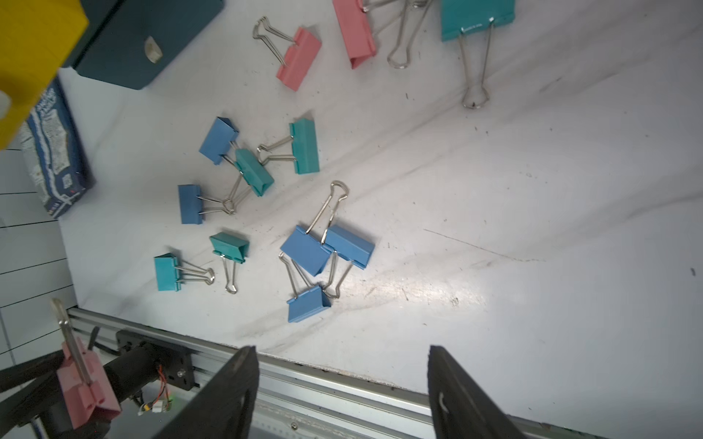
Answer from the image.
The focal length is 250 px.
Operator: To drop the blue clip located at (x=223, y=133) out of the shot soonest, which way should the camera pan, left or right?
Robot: right
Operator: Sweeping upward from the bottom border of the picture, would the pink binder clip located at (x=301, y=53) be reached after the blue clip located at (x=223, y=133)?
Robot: yes
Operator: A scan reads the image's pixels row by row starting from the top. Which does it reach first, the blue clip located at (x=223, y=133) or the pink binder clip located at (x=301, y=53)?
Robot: the pink binder clip
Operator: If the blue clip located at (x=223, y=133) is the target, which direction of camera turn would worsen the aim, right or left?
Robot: right
